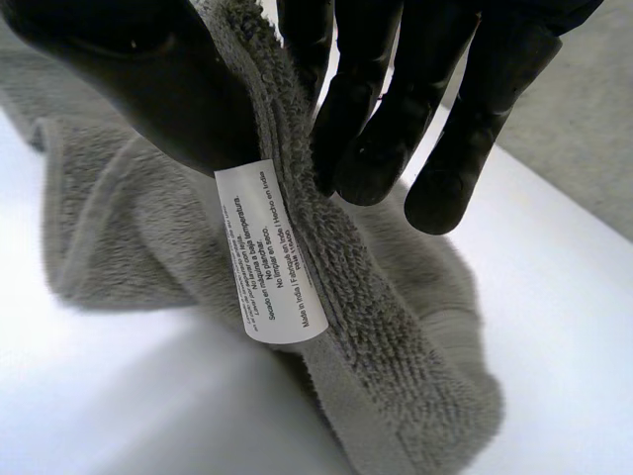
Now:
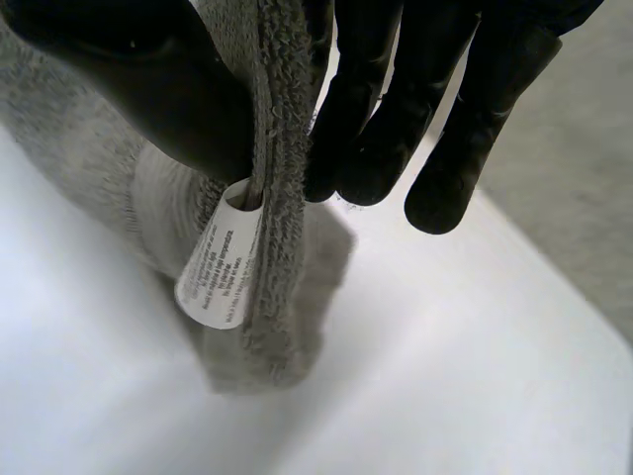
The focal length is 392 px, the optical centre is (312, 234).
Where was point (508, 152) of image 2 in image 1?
[557, 122]
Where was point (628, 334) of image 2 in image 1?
out of view
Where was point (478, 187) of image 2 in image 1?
[525, 166]
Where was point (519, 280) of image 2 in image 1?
[605, 260]
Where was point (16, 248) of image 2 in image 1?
[14, 283]
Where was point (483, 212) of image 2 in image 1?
[540, 190]
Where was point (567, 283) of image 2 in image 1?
out of view
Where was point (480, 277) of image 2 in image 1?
[566, 261]
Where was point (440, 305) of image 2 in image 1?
[541, 297]
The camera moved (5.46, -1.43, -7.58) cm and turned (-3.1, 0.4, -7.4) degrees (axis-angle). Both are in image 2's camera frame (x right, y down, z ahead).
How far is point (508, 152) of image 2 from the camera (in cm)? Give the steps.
Match in image 1: (557, 122)
Lens distortion: small
Corrected for the turn = (557, 122) rotated by (3.1, -0.4, 7.4) degrees = (571, 132)
Shift in x = 571 - 508 = 63 px
Pixels from centre = 571 - 312 = 259 px
Depth = (focal length * move right - pixels from centre * move ahead) / shift = (392 * 5.46 - 259 * (-7.58)) / 63 = (2140.32 - (-1963.22)) / 63 = 4103.54 / 63 = 65.1 cm
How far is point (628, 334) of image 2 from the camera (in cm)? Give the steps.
Match in image 1: out of view, so can't triangulate
Estimated depth ≈ 59.5 cm
